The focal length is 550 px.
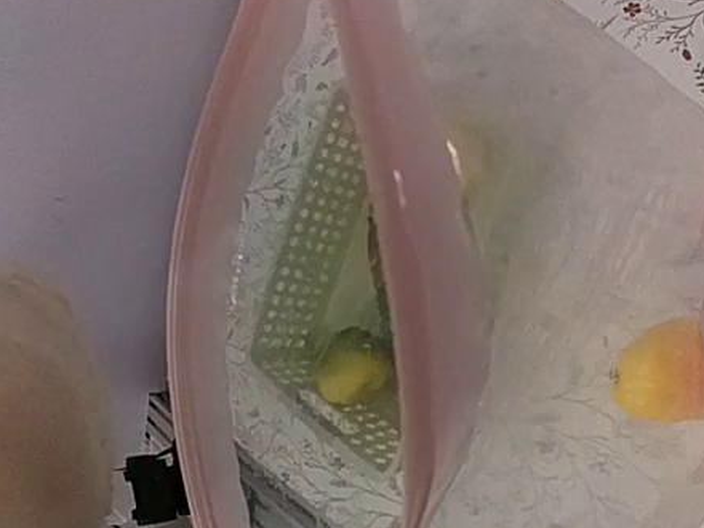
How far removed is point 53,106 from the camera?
2.156 ft

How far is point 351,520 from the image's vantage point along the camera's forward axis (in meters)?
0.52

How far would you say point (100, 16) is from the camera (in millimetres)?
671

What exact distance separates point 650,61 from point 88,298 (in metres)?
0.76

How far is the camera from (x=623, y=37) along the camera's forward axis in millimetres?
376

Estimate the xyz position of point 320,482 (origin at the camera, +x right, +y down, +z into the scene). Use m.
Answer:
(-0.035, 0.234, 0.554)

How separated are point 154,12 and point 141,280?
0.41 meters

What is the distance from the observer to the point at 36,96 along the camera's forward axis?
0.64m

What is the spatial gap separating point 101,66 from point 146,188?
0.642ft

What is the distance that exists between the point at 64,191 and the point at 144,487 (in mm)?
415

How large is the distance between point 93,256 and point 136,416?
282 millimetres

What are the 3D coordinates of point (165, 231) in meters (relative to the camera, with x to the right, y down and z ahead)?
(-0.291, -0.052, 0.818)

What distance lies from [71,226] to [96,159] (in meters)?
0.10

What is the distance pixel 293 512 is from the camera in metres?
0.58

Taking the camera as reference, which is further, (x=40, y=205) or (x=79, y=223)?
(x=79, y=223)

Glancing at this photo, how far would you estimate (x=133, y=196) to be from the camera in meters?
0.77

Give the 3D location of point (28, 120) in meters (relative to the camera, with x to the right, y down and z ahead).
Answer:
(-0.441, -0.196, 0.637)

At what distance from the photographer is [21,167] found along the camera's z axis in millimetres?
644

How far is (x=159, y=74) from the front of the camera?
755 millimetres
